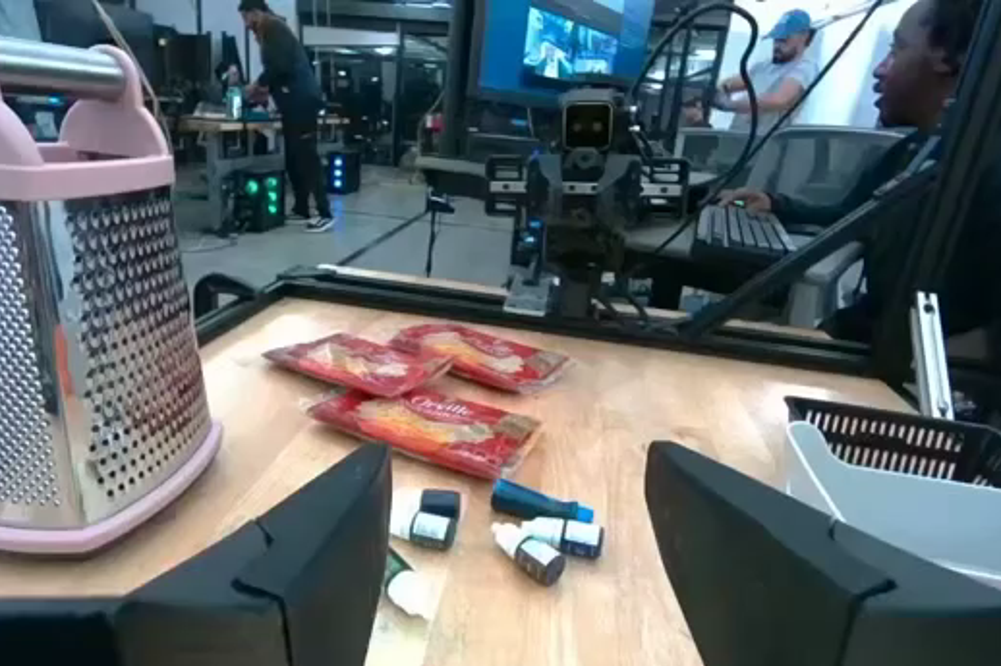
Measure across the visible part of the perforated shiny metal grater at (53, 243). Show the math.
True span ≈ 25.5 cm
Opposite edges: (39, 42), (77, 553)
Apparent span = √((77 − 39)² + (553 − 42)²) = 512 px
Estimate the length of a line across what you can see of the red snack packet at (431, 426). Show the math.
True span ≈ 16.5 cm
Opposite edges: (325, 397), (524, 452)
Apparent span = √((524 − 325)² + (452 − 397)²) = 206 px
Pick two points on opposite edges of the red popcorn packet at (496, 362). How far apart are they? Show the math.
True span ≈ 16.8 cm
Opposite edges: (398, 334), (556, 379)
Apparent span = √((556 − 398)² + (379 − 334)²) = 164 px
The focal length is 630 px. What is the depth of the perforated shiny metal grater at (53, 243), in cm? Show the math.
Distance = focal length × true span ÷ apparent span = 630 × 25.5 ÷ 512 = 31.4 cm
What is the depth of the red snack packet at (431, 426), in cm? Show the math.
Distance = focal length × true span ÷ apparent span = 630 × 16.5 ÷ 206 = 50.5 cm
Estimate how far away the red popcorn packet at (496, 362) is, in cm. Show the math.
Distance = focal length × true span ÷ apparent span = 630 × 16.8 ÷ 164 = 64.5 cm
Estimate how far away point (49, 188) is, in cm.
27.7
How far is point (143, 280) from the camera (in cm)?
33.8
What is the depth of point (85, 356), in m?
0.307
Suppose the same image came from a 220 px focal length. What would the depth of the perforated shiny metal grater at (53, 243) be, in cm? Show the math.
Distance = focal length × true span ÷ apparent span = 220 × 25.5 ÷ 512 = 11.0 cm
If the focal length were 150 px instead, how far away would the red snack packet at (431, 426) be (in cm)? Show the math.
Distance = focal length × true span ÷ apparent span = 150 × 16.5 ÷ 206 = 12.0 cm
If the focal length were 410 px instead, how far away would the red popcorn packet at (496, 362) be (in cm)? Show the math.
Distance = focal length × true span ÷ apparent span = 410 × 16.8 ÷ 164 = 42.0 cm
